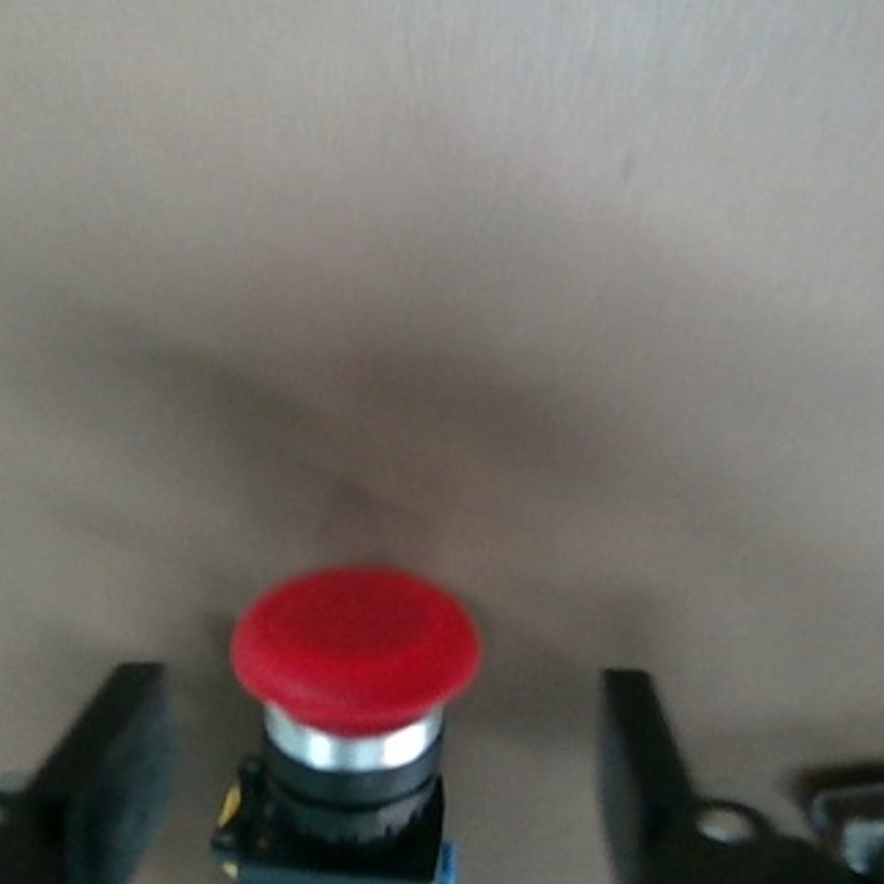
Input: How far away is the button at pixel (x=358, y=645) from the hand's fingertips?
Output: 1.5 centimeters.
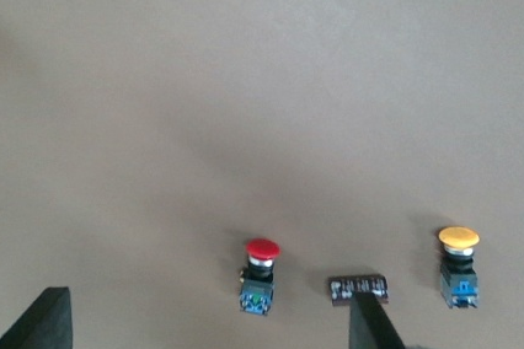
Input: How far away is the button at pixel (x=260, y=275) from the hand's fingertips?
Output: 37.6 centimeters.
